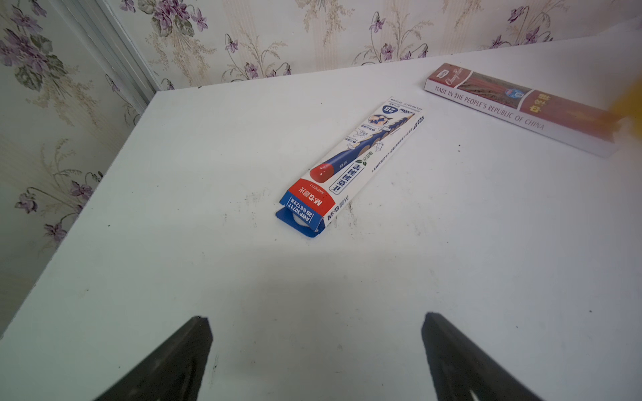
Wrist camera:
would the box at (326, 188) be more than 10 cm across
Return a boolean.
false
